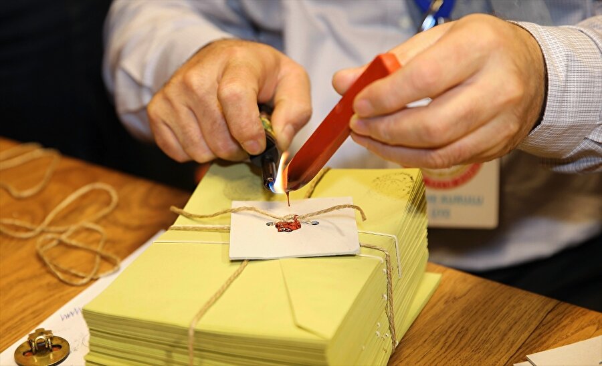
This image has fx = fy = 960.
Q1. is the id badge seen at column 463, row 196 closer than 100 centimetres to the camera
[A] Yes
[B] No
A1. A

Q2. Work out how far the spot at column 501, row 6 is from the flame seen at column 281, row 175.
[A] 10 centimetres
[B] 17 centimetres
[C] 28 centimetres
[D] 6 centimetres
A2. C

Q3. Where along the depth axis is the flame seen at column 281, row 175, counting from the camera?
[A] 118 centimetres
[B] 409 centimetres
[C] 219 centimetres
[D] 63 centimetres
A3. D

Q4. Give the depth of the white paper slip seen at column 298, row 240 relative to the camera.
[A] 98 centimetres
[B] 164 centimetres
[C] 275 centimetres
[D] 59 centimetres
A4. D

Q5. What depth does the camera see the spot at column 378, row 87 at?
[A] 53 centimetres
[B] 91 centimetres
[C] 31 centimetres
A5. A

